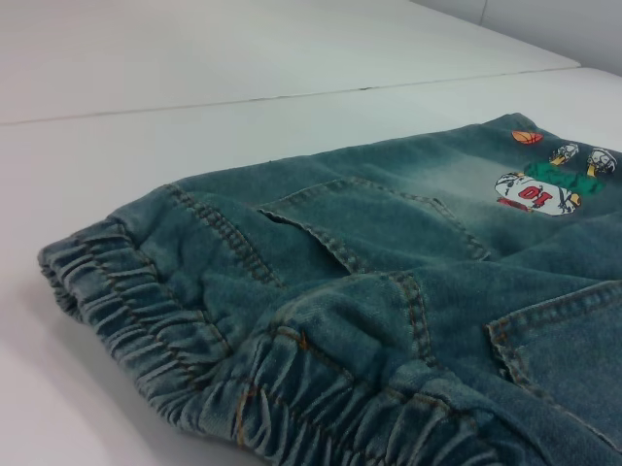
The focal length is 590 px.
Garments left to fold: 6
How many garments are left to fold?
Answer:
There are 6 garments left to fold.
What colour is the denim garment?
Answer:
Faded blue
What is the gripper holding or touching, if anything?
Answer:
No gripper is visible, and nothing is seen being held.
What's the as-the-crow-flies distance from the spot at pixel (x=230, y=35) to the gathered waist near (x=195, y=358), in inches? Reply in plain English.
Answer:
22.8 inches or so.
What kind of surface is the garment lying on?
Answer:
A smooth white tabletop
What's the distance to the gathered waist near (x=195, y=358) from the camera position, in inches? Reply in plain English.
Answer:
10.0 inches from the camera.
